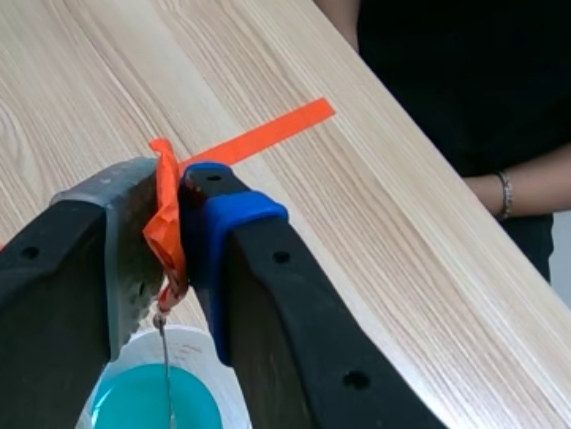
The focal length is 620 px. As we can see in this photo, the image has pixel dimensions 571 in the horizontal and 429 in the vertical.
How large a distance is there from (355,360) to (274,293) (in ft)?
0.050

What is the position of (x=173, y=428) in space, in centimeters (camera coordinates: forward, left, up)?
(38.4, 6.9, -13.1)

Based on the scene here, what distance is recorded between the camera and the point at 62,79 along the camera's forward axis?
1.577ft

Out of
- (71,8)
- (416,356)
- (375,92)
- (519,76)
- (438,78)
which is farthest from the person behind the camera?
(438,78)

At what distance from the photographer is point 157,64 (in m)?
0.516

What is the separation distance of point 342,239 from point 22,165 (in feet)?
0.825

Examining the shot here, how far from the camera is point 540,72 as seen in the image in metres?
0.616

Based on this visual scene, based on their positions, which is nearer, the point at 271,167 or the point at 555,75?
the point at 271,167

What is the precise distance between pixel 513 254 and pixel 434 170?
9.6 cm

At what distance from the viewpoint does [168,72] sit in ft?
1.689

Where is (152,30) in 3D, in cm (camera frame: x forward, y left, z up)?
(52.8, 11.7, 16.1)

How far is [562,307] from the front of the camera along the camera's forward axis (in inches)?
21.25

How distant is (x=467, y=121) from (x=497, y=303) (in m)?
0.244

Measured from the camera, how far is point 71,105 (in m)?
0.475

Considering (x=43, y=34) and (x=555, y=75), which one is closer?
(x=43, y=34)

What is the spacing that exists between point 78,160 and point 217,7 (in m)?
0.207

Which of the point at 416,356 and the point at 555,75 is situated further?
the point at 555,75

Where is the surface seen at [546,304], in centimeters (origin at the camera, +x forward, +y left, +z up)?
(53.6, -21.5, -7.4)

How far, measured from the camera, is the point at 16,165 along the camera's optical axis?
0.441 meters

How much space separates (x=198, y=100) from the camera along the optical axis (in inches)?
20.17

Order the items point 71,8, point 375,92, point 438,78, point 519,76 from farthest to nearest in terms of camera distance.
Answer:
point 438,78 → point 519,76 → point 375,92 → point 71,8

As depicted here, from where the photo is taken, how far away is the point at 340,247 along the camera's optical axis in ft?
1.630

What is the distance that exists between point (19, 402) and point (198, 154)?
419 mm
